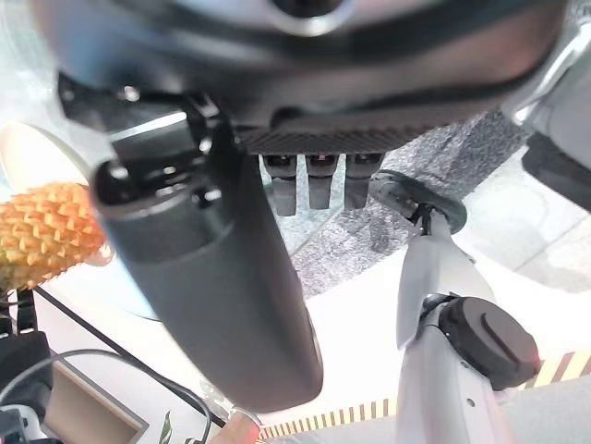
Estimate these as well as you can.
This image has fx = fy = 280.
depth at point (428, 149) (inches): 21
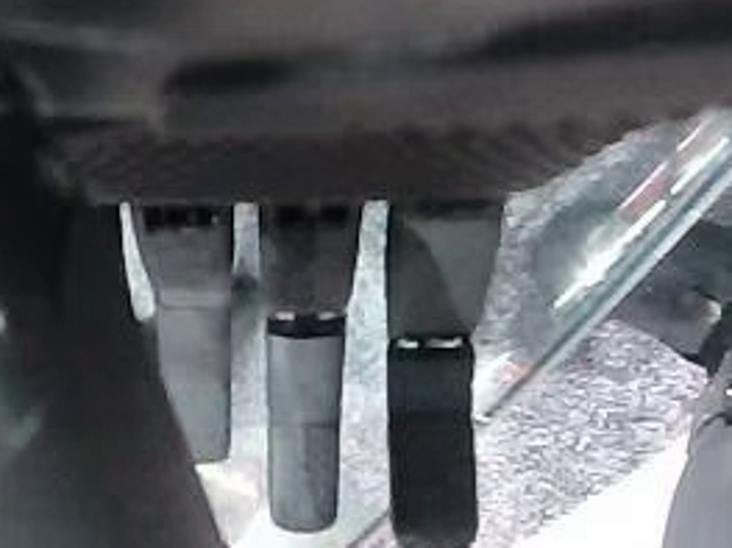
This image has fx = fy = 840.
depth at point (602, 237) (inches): 7
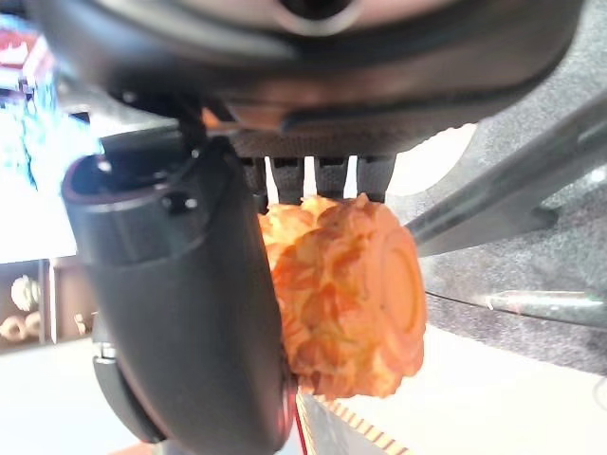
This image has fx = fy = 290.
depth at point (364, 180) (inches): 5
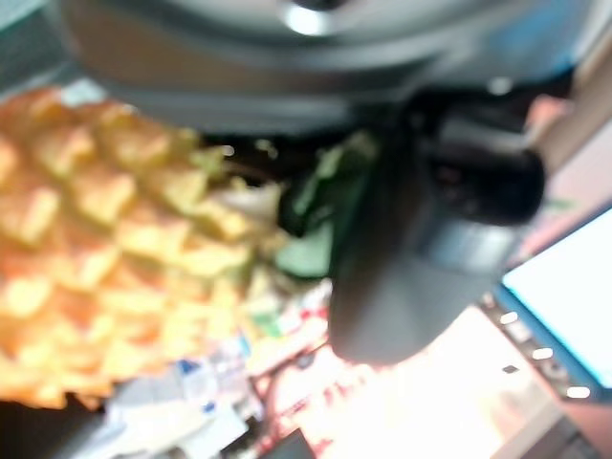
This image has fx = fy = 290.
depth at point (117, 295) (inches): 3
